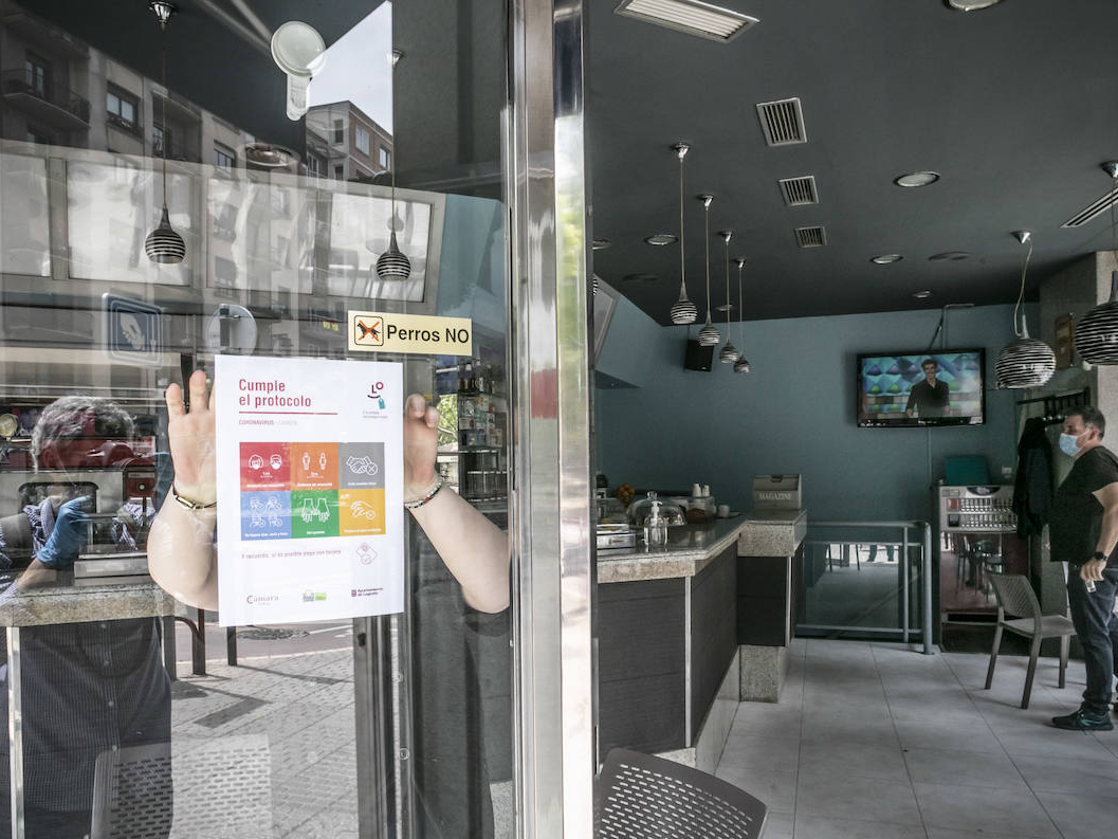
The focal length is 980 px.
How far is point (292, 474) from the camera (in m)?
1.386
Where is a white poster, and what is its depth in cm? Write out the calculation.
Position in the image: (308, 489)
Opposite edges: (308, 361), (308, 619)
Size in the image = 619 - 361 = 258 px
True size ~ 37.6 cm
Distance = focal length * true size / size in the image = 980 * 37.6 / 258 = 142.8 cm
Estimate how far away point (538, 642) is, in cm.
133.1
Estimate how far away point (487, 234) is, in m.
1.459
